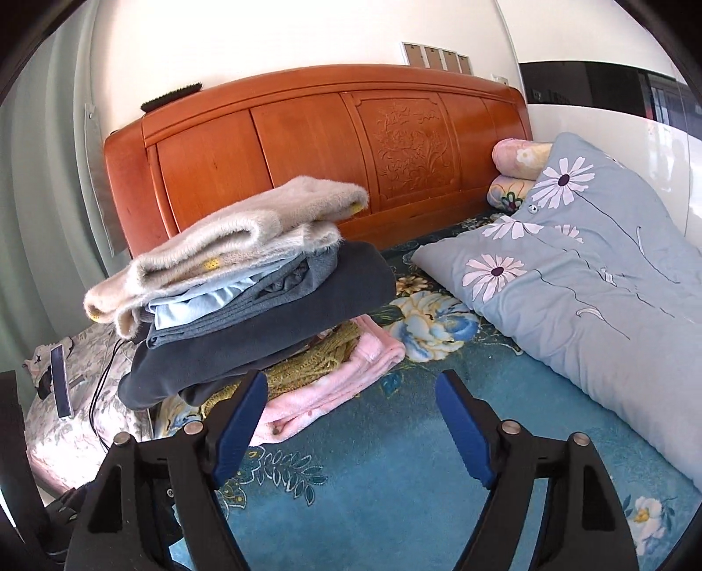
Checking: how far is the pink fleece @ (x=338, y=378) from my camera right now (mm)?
340 mm
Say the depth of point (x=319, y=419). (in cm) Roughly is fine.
35 cm
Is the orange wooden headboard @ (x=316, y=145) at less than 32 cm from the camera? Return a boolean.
false
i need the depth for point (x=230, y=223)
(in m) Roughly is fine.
0.20 m
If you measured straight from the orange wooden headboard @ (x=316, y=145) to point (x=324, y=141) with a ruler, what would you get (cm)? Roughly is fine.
3 cm
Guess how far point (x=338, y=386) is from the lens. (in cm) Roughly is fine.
34 cm
